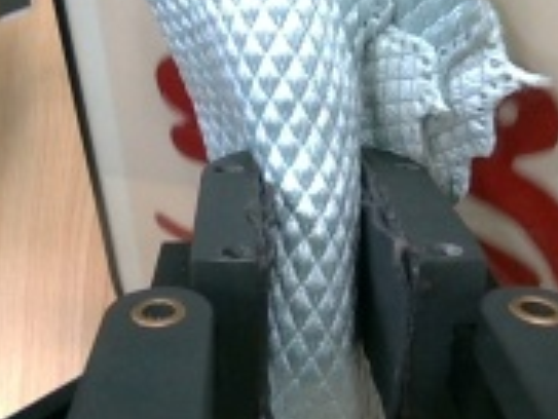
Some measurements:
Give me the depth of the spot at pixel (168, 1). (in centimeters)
roughly 9.3 centimeters

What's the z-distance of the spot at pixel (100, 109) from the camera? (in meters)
roughly 0.159 meters

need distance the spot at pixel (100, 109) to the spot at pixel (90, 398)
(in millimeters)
roughly 113 millimeters

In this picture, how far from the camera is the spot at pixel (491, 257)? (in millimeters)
roughly 93 millimeters

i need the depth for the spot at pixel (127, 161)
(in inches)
roughly 6.4 inches

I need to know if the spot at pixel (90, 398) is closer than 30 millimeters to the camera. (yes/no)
no

